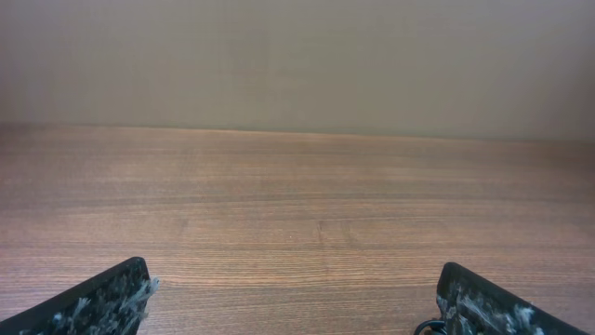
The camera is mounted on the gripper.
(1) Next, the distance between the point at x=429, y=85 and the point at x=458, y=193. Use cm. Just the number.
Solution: 25.2
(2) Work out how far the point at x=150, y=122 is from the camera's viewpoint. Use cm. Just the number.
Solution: 60.4
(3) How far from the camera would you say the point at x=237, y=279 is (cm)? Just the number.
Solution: 30.0
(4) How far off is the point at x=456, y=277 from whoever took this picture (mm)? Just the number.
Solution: 86
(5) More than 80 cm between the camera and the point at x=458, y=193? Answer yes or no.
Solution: No
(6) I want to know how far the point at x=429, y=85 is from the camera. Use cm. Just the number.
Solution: 61.1
